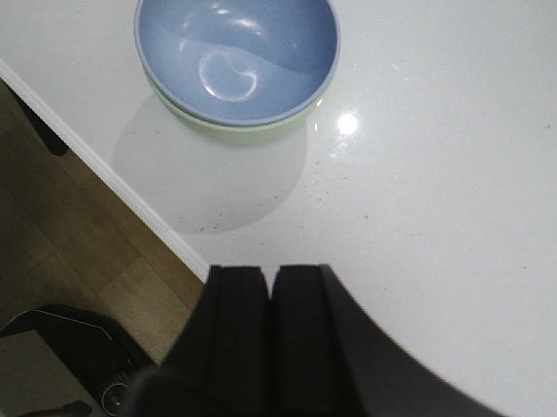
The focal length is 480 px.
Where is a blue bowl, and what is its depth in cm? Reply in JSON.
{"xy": [237, 28], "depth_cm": 37.7}
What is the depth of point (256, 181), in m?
0.355
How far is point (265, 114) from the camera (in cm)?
35.2
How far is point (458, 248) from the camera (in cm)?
34.1
